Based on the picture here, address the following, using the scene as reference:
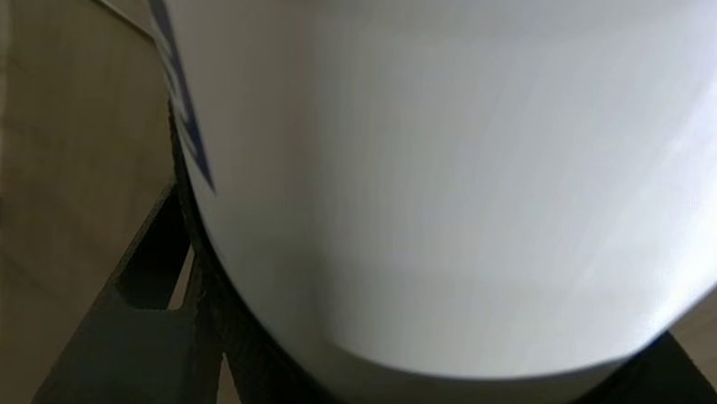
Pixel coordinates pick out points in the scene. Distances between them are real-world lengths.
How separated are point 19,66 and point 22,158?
19.3 cm

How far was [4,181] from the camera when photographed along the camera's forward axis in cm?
100.9

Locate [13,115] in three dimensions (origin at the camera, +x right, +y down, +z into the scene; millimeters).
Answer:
(-560, -139, 902)

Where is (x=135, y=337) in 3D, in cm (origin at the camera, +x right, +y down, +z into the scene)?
(-2.9, 1.8, 7.6)

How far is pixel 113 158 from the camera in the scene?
0.874 meters

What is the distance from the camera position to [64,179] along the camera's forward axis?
947 mm

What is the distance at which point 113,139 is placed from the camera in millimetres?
850

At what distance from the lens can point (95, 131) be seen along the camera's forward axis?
0.858 m

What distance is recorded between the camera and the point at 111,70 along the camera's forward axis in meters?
0.765

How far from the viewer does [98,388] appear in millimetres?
69

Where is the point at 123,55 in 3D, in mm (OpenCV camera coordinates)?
(-306, -191, 736)

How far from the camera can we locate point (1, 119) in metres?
0.914

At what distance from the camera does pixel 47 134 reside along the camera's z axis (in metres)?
0.902
